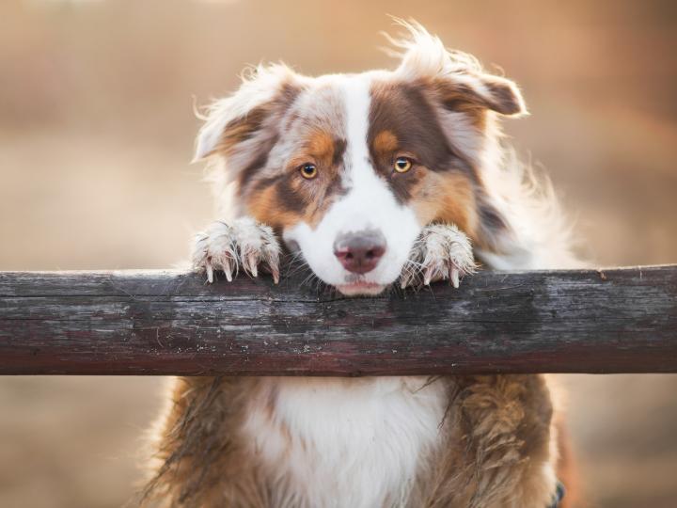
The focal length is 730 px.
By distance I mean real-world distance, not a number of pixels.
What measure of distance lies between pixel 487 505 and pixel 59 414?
556 centimetres

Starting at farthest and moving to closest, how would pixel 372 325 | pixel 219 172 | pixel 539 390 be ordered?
pixel 219 172 → pixel 539 390 → pixel 372 325

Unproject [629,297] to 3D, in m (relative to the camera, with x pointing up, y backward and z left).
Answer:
(-0.13, -2.21, -0.87)

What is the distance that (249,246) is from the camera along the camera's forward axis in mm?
2332

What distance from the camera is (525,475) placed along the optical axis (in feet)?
8.50

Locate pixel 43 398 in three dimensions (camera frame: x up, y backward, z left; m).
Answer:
(-1.45, -7.20, 2.95)

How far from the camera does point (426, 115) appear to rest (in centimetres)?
285

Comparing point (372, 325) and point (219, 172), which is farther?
point (219, 172)

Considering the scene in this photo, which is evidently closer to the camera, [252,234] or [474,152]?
[252,234]

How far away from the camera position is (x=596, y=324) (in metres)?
2.20

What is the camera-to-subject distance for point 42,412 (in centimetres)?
696

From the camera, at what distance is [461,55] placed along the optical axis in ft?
10.5

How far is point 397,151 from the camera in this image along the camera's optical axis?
2.64 m

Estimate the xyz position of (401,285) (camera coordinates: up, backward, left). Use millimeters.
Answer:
(-99, -2292, -196)

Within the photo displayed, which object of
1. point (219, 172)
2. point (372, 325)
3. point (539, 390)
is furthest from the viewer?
point (219, 172)

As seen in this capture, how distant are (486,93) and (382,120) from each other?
457mm

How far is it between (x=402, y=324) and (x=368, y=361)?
6.2 inches

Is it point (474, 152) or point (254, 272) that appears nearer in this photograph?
point (254, 272)

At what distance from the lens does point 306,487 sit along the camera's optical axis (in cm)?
270

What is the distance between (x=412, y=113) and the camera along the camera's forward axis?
9.13 feet

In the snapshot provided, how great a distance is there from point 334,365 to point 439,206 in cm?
80

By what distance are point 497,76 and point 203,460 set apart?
190 centimetres

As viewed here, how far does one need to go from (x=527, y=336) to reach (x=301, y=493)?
1.08 metres
